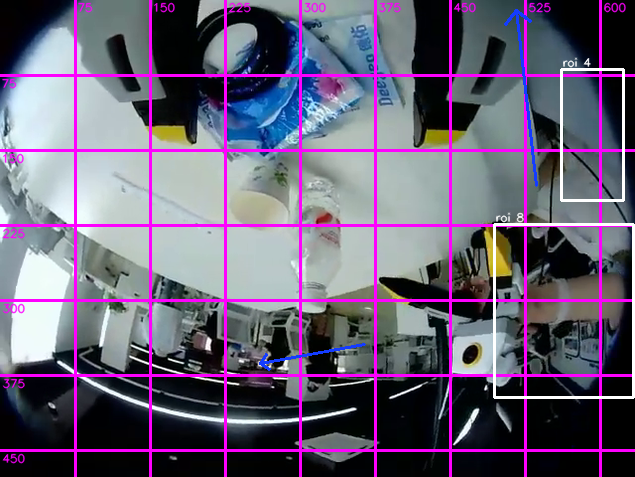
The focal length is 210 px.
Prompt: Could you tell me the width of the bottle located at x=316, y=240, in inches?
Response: 2.1

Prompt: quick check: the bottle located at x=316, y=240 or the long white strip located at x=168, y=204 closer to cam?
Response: bottle

